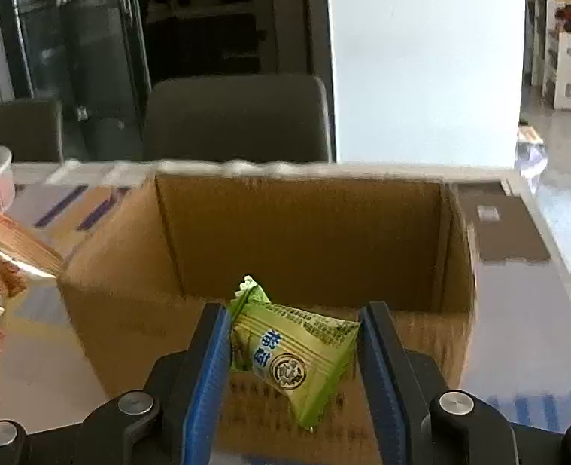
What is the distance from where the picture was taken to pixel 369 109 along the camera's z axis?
140.0 centimetres

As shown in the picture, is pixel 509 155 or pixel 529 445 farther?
pixel 509 155

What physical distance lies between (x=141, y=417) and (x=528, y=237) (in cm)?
52.3

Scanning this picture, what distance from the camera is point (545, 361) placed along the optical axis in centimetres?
33.9

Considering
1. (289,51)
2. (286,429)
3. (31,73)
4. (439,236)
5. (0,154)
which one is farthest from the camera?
(31,73)

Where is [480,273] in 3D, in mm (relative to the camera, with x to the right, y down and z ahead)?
(202, 46, 453)

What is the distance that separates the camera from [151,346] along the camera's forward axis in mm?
249

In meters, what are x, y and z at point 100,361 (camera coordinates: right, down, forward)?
(-0.118, 0.084, 0.275)

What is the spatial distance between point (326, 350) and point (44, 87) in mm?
2135

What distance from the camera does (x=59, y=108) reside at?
874mm

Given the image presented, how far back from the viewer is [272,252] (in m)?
0.37

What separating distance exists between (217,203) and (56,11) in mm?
1769

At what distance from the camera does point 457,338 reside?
0.645 ft

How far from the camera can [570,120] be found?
9.331ft

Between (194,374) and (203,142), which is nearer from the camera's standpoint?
(194,374)

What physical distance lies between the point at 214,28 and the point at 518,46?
1720 millimetres

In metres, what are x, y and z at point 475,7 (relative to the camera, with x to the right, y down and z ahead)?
(0.555, -0.644, 1.157)

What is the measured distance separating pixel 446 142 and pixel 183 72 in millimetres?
1759

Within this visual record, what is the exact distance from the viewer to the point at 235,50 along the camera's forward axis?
247.7 centimetres

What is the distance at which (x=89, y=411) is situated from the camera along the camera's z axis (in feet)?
1.12

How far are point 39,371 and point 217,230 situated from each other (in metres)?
0.22

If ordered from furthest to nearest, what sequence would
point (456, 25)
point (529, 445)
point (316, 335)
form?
1. point (456, 25)
2. point (316, 335)
3. point (529, 445)

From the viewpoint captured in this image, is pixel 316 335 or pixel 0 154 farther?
pixel 0 154
